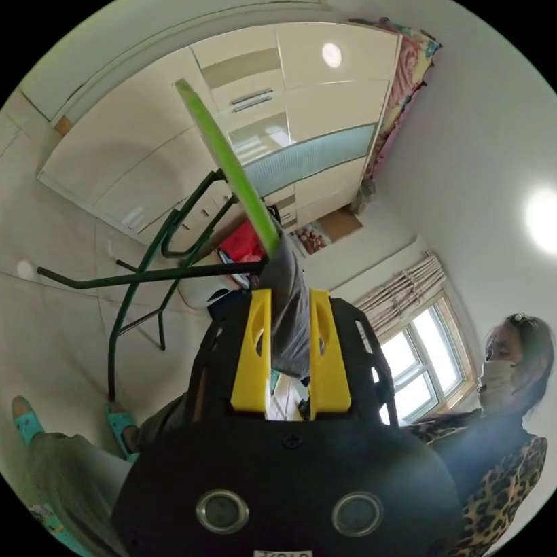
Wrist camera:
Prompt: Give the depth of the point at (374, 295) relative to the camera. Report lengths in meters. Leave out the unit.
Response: 2.15

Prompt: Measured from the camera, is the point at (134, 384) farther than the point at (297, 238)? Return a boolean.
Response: false

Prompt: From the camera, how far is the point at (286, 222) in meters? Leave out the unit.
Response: 2.19

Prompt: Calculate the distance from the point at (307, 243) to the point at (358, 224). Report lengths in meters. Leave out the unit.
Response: 0.84

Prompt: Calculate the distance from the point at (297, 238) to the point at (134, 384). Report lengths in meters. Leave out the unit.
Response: 2.48

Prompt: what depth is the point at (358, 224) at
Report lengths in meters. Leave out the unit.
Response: 2.65

